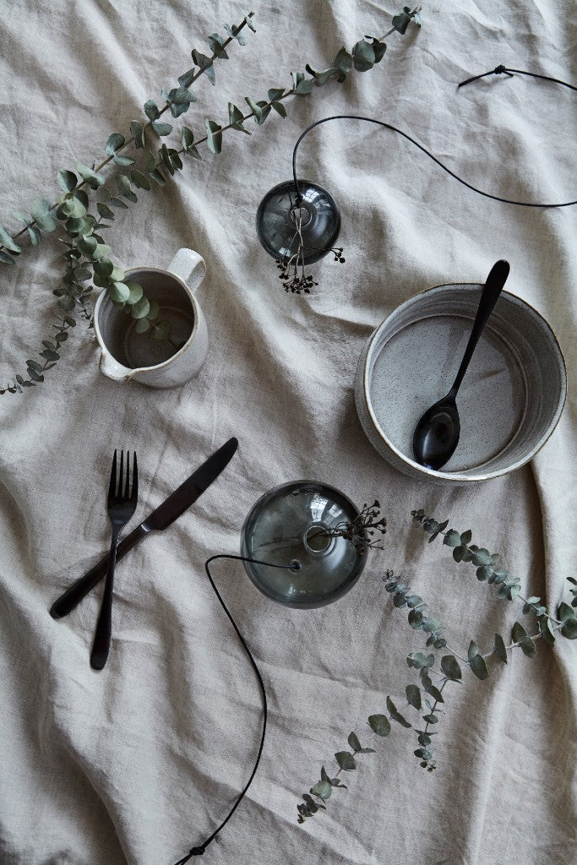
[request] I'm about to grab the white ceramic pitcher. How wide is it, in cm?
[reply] 10.5 centimeters wide.
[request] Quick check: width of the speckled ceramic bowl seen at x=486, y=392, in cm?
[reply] About 18.5 centimeters, judging by the image.
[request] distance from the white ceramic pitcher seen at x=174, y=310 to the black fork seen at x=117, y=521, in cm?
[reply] Approximately 19.4 centimeters.
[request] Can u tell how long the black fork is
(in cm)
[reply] I make the black fork about 19.5 centimeters.
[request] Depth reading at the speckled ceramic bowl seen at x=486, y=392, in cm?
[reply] Approximately 95.5 centimeters.
